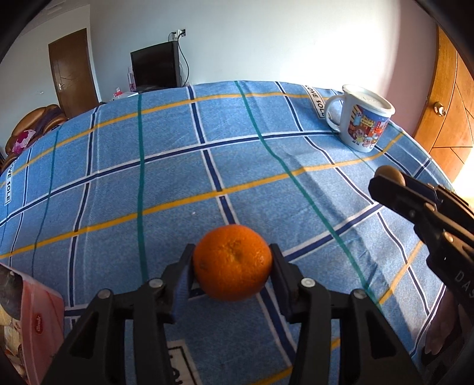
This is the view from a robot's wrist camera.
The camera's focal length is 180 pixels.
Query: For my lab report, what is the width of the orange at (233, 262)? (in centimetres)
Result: Approximately 4.4cm.
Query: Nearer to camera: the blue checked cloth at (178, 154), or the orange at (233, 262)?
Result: Looks like the orange.
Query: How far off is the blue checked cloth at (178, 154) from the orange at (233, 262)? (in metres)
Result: Best guess: 0.158m.
